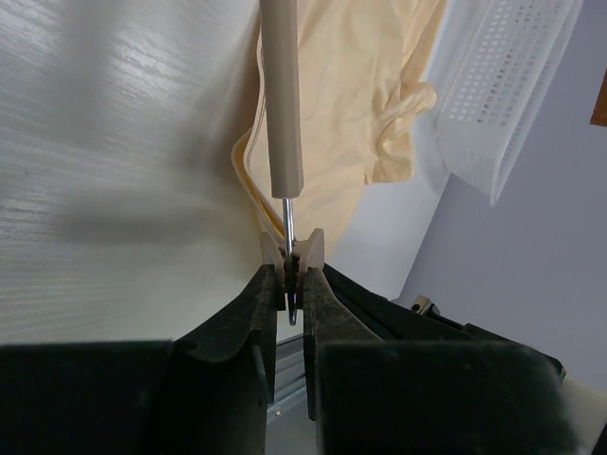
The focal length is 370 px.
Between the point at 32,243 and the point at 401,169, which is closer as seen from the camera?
the point at 32,243

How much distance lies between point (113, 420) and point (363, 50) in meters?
0.30

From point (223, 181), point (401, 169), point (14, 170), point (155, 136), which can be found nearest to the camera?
point (14, 170)

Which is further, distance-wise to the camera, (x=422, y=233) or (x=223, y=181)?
(x=422, y=233)

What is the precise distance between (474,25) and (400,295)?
54.6cm

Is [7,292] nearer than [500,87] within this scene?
Yes

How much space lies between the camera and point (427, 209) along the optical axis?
721mm

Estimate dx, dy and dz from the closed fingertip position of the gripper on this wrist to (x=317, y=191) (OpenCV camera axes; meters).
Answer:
(0.015, -0.050, 0.159)

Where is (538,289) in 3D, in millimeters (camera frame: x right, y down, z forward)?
(456, 112, 722)

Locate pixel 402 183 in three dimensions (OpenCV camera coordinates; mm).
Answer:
(135, -69, 520)

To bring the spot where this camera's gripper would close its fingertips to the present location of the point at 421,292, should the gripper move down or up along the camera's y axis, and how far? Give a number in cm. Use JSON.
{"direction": "down", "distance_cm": 11.7}

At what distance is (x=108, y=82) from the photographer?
14.5 centimetres

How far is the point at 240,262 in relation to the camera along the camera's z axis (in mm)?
263

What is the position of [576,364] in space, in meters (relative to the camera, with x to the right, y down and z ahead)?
(0.502, 0.245, 0.682)

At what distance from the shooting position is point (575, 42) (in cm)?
73.3

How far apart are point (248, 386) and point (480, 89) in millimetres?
552

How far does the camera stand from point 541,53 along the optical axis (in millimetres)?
460

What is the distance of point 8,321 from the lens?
0.15 metres

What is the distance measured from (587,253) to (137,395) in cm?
85.5

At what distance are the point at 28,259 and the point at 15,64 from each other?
71 millimetres

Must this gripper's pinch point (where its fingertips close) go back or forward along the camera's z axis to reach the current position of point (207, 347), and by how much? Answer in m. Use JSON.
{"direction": "back", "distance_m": 0.078}

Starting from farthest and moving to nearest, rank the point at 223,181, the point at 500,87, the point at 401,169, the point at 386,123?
the point at 500,87, the point at 401,169, the point at 386,123, the point at 223,181

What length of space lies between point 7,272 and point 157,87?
9.6 cm

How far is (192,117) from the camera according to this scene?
184mm

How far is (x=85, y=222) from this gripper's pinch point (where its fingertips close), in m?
0.09

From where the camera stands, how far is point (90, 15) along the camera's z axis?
131mm

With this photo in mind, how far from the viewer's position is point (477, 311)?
0.77m
